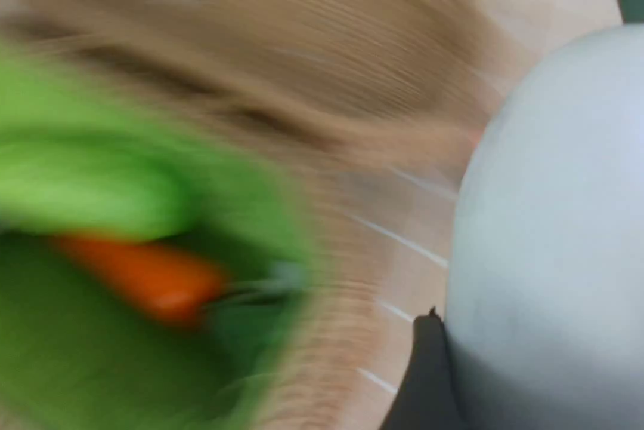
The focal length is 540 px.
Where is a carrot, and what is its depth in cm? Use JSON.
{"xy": [166, 281], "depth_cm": 26.3}
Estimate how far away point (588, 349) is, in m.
0.09
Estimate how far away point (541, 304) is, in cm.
9.6
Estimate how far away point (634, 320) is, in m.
0.09
